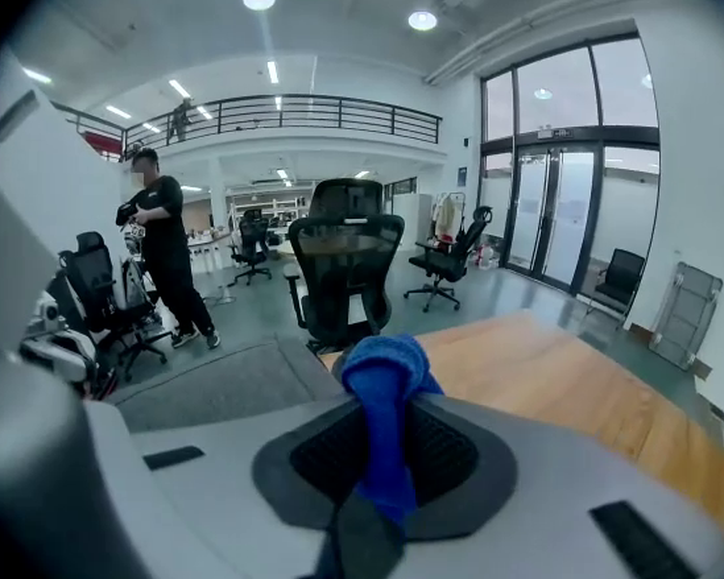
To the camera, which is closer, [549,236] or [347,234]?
[347,234]

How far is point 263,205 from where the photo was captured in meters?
4.88

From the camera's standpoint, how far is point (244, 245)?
9.763 feet

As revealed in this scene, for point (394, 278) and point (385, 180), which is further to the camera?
point (385, 180)

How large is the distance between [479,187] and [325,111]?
3940 millimetres

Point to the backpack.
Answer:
[226,384]

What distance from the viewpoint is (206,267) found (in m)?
3.67

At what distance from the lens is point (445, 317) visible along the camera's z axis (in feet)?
6.47

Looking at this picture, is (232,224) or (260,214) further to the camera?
(232,224)

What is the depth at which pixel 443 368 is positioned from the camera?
34.5cm

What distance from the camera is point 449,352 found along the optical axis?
385 mm

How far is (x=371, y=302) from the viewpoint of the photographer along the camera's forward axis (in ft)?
3.54

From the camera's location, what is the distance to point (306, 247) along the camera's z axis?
83.5 cm

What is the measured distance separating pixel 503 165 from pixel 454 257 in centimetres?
328.4

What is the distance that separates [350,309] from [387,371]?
35.96 inches

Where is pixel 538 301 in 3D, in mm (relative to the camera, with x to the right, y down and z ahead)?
(2459, 162, 2166)

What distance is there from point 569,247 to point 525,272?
976 millimetres

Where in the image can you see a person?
[166, 259]

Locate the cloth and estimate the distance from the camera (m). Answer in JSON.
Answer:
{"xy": [381, 369], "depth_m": 0.094}

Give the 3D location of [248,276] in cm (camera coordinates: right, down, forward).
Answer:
(-198.9, -23.2, 330.2)
